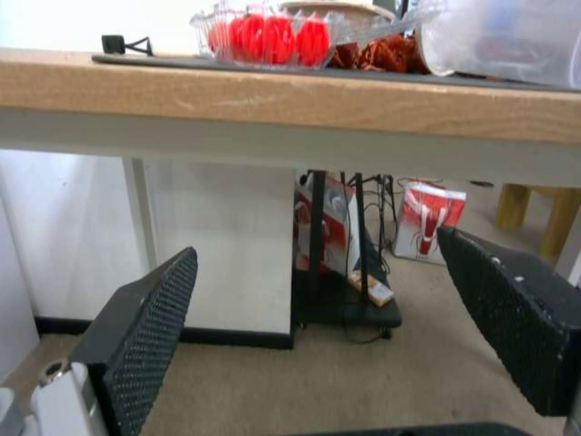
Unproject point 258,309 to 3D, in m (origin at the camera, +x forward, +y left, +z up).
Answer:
(1.011, 0.116, -0.222)

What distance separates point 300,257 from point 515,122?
1113 millimetres

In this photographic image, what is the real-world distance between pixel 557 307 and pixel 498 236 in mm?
2191

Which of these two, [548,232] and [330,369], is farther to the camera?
[548,232]

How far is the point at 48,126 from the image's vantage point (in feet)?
0.64

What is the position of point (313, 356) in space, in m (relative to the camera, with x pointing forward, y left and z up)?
(1.030, -0.075, -0.350)

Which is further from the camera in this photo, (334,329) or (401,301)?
(401,301)

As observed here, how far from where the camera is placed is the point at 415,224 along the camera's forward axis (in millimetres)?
1507

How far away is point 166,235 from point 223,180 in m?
0.24

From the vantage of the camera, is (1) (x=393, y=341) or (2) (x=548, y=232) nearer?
(1) (x=393, y=341)

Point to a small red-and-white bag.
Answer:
(430, 220)

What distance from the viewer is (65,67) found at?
0.18 meters

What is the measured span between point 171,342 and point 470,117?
0.600 feet

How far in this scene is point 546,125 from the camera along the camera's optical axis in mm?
174

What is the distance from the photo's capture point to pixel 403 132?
0.583 feet

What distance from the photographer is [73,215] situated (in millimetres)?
920

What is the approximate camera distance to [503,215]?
6.560 feet

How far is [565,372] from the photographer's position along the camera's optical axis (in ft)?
0.22
